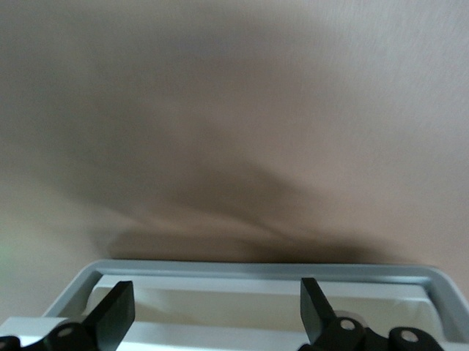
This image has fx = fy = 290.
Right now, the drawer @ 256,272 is 5.1 cm from the gripper tips.
